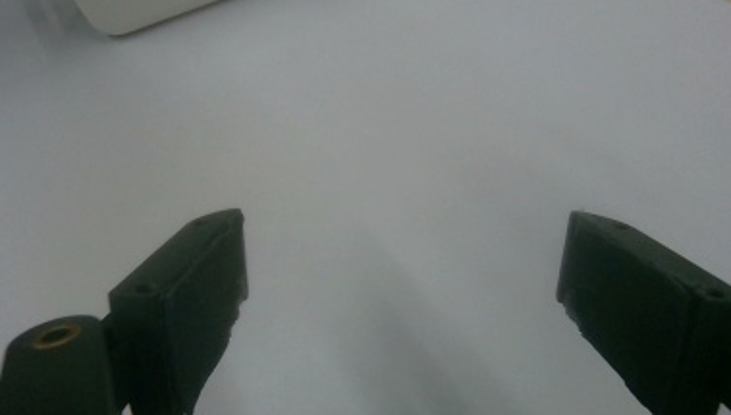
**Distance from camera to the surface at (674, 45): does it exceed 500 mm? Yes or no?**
no

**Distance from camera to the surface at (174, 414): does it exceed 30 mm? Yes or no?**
yes

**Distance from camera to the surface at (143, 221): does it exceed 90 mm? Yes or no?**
yes

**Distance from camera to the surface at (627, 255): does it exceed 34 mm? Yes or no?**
yes

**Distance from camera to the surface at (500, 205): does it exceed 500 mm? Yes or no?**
no

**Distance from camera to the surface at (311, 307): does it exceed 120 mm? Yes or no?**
yes

